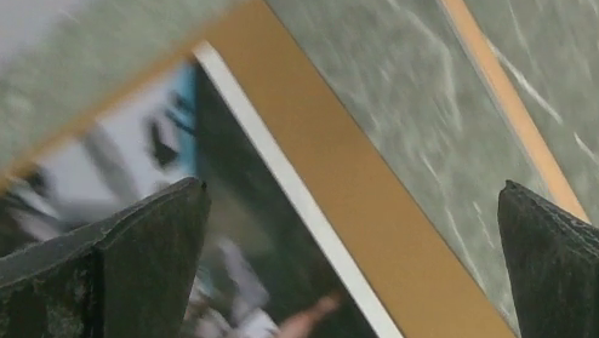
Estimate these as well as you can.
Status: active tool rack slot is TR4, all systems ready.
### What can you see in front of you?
Between two dark gripper fingers, a flat item with a blurry picture and a tan border lies on a grey-green streaked surface, with a thin tan strip towards the upper right.

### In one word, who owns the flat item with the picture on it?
Unknown

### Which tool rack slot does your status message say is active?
Slot TR4

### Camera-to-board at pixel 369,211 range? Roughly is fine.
Relative to the camera, the board at pixel 369,211 sits at a depth of 43 centimeters.

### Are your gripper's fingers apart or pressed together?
They are apart.

